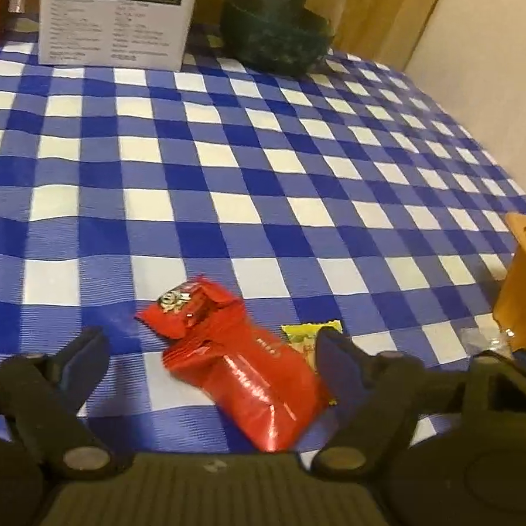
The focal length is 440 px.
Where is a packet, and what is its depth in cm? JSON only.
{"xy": [256, 378], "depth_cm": 16.3}
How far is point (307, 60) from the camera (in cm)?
43.8
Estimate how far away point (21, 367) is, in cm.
9.0
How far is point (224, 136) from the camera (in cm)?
33.3
